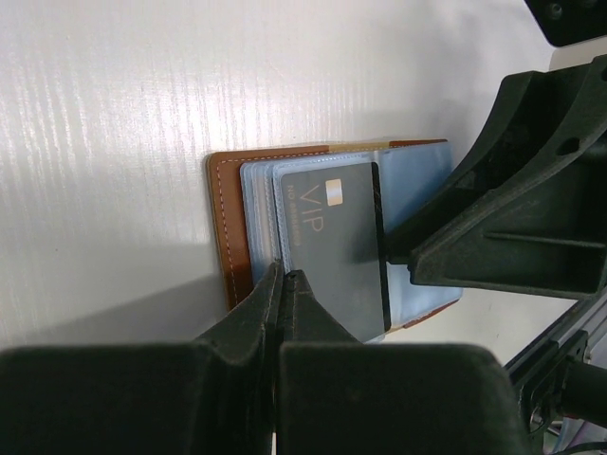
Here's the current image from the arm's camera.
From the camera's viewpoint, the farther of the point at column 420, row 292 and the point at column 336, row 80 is the point at column 420, row 292.
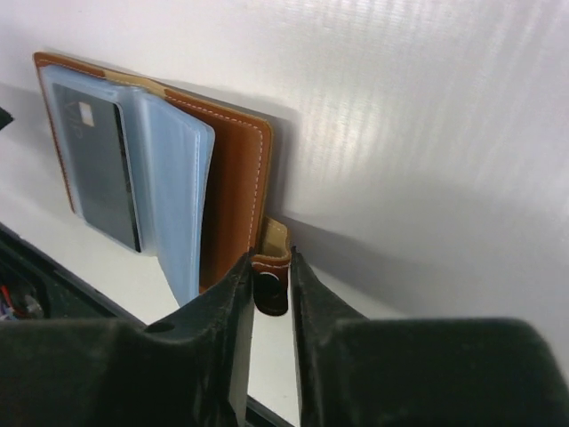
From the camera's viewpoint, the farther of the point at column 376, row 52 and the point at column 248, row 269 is the point at column 248, row 269.
